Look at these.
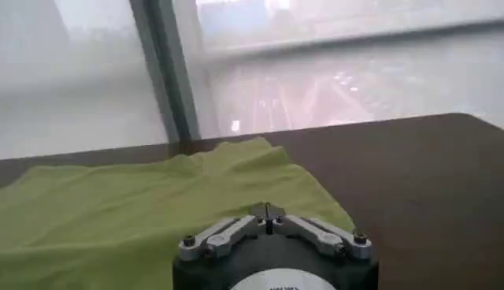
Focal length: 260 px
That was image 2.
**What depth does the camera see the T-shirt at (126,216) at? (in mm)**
about 367mm

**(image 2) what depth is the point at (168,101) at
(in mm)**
about 713mm

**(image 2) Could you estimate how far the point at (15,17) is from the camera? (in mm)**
about 597mm

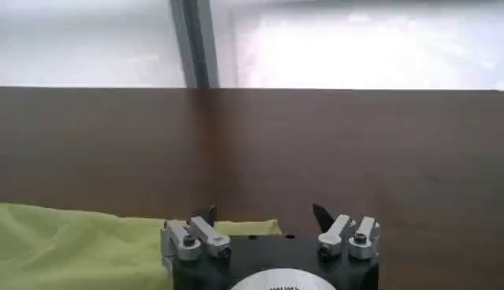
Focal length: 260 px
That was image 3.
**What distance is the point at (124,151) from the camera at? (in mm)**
about 430mm

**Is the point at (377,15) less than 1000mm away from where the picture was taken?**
yep

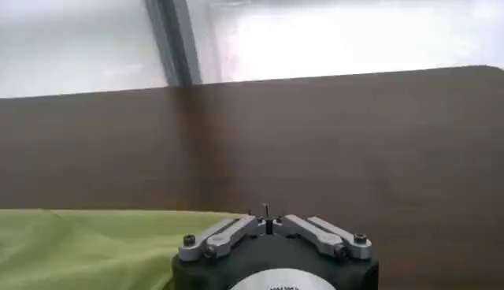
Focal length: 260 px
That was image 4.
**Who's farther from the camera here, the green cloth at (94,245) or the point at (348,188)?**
the point at (348,188)

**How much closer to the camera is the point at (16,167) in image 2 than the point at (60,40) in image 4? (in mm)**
90mm

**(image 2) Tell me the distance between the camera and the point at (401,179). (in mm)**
about 386mm

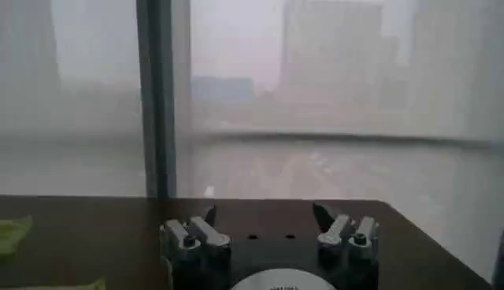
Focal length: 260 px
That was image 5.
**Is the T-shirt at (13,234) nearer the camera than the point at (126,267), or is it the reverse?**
the point at (126,267)

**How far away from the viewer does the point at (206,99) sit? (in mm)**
about 810mm

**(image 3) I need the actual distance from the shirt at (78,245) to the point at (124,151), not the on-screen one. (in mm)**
about 188mm

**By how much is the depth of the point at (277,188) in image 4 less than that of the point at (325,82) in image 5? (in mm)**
517mm

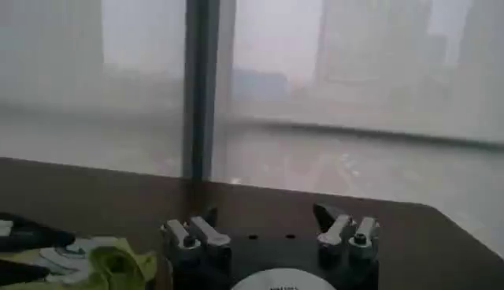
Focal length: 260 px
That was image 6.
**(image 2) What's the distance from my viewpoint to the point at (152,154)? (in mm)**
about 551mm

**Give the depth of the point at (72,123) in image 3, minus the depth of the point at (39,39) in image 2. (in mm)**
-105mm

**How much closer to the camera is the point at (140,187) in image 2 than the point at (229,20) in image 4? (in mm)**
195mm

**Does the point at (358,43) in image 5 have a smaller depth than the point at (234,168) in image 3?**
nope

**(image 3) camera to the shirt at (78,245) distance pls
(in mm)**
about 274mm

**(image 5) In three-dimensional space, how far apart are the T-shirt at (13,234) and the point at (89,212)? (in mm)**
about 131mm

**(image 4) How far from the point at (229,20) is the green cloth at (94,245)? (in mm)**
about 568mm

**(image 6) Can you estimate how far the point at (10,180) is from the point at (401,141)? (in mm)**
about 1074mm

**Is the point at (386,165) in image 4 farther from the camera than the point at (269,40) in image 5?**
nope

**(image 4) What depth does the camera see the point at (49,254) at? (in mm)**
about 244mm

